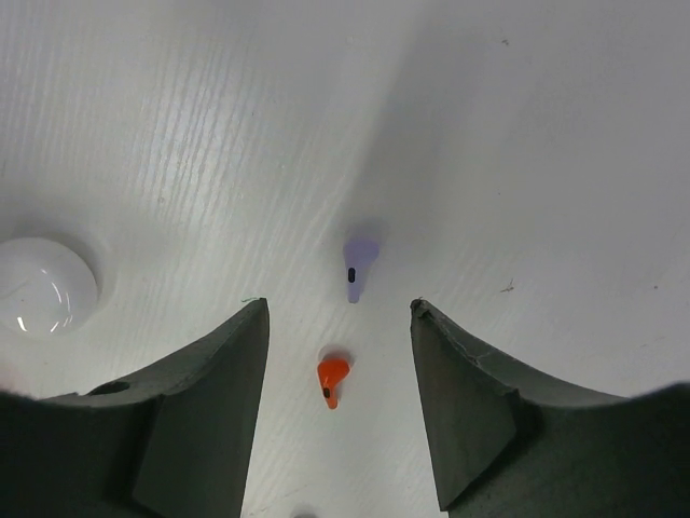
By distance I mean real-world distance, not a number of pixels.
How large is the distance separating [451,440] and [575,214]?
13.7 centimetres

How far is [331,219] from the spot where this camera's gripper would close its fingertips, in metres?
0.055

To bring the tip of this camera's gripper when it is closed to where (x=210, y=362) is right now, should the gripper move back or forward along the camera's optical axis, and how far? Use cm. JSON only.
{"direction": "back", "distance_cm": 5.9}

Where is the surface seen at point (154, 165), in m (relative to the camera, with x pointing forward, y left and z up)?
(0.183, 0.083, 0.041)

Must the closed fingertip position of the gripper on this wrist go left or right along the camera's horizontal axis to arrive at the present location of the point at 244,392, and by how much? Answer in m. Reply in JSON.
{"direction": "left", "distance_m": 0.025}

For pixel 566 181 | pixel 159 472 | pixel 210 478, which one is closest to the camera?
pixel 159 472

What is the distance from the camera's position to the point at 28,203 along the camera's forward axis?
0.189 metres

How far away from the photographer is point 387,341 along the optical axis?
21.5 centimetres

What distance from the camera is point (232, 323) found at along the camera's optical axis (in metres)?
0.116

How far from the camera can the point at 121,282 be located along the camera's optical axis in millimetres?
204

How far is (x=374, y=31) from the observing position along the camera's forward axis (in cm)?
16.3

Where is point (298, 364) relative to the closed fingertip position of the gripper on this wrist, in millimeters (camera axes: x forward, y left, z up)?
(71, 23, -38)

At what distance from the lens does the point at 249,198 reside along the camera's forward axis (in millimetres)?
188

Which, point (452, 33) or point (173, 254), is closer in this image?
point (452, 33)

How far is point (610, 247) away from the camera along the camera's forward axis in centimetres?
19.5

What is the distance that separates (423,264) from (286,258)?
6.5 cm

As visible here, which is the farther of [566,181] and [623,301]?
[623,301]

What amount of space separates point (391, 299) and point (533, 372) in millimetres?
121

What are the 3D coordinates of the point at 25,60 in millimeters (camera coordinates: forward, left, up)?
(167, 128, 80)

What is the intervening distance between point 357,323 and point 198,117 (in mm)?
119

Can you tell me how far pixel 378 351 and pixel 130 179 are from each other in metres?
0.143

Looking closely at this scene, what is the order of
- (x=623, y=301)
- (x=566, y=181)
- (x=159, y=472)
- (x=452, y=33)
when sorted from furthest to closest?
(x=623, y=301), (x=566, y=181), (x=452, y=33), (x=159, y=472)

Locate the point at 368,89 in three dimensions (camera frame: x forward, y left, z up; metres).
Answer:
(0.170, -0.009, 0.070)

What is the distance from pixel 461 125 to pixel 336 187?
0.059m

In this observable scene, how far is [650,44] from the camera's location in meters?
0.164

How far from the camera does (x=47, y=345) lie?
0.218m
